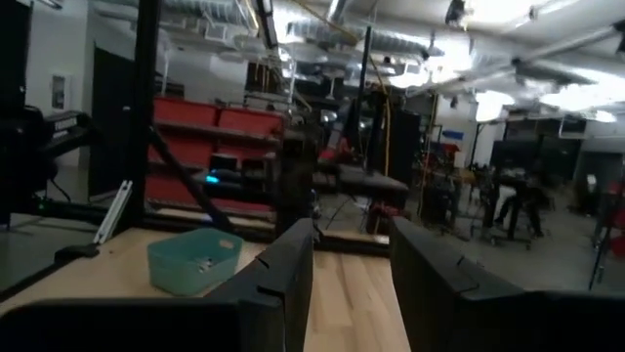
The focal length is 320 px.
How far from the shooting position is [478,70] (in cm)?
409.3

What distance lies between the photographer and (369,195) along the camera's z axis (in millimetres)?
1104

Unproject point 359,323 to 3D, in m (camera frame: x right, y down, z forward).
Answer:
(0.067, 0.221, 0.482)

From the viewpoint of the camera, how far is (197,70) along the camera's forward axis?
14.682 ft

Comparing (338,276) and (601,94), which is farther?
(601,94)

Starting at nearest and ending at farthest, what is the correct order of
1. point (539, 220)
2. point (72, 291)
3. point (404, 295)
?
point (404, 295) → point (72, 291) → point (539, 220)

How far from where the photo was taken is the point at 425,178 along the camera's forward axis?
4.590 meters

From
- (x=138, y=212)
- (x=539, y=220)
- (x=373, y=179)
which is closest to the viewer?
(x=138, y=212)

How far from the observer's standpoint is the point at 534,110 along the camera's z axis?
4.804 m

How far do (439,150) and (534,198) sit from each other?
1395mm

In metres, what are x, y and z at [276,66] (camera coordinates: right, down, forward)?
(-0.563, -1.598, 4.585)

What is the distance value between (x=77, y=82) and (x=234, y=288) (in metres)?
4.753

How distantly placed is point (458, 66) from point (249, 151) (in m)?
3.211

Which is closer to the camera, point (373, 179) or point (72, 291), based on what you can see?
point (72, 291)

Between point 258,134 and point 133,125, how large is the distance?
1820 millimetres

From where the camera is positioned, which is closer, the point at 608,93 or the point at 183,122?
the point at 183,122

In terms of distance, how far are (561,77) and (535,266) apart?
277.4 centimetres

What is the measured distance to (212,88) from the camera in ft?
14.846

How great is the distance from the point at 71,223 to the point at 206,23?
436.0 centimetres

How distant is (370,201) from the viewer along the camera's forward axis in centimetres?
111.7

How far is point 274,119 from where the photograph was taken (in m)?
2.503

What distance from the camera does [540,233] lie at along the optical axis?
176.68 inches

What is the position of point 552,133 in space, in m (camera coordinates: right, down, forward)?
(3.633, -0.678, 4.829)
